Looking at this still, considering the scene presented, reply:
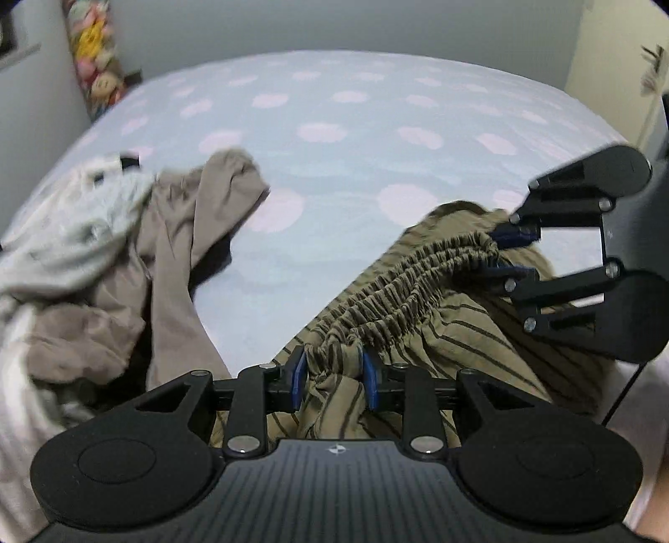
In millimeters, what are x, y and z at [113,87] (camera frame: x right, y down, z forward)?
(-1174, -984, 1045)

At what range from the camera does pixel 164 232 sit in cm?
22.8

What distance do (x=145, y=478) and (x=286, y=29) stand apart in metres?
1.610

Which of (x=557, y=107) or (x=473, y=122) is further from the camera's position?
(x=557, y=107)

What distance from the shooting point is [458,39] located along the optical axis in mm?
1173

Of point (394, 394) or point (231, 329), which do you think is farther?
point (231, 329)

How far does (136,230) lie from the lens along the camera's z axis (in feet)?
0.749

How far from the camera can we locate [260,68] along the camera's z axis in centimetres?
63.8

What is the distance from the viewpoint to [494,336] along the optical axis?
0.151 meters

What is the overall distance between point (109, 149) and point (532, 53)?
2216mm

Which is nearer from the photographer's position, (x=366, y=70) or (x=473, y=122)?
(x=473, y=122)

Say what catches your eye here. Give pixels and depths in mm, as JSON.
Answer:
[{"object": "gathered elastic waistband", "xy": [402, 288], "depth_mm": 157}, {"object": "bed sheet", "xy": [335, 138], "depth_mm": 391}, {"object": "taupe garment", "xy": [176, 251], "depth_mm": 228}]

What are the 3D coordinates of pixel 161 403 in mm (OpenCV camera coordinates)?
(-51, 37, 73)

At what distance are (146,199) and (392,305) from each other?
0.252 meters

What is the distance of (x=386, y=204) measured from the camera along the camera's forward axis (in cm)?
31.1

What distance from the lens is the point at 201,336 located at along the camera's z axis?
0.642ft

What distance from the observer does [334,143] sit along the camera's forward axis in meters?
0.383

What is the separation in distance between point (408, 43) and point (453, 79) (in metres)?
0.861
